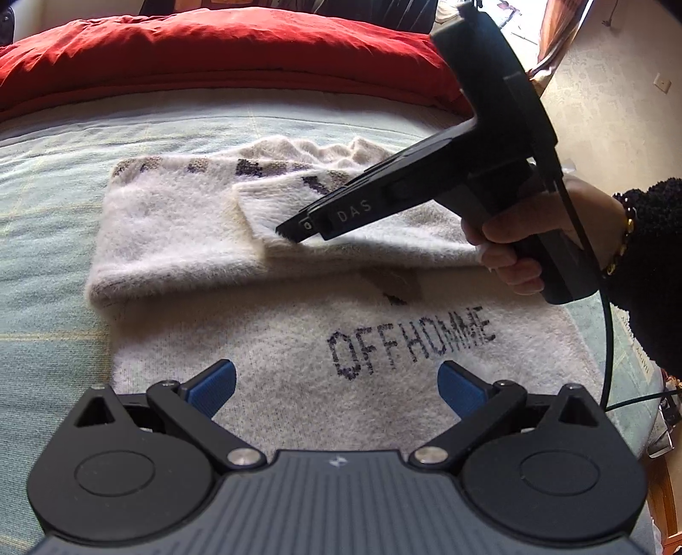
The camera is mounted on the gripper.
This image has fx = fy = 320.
Point (478,195) and point (359,235): which of them is farther from the lens?
point (359,235)
Distance of point (501,197) from camera < 0.087 meters? Yes or no?
No.
Please report the distance between the lens and point (391,372). Answer in m. Leave out the unit.
0.205
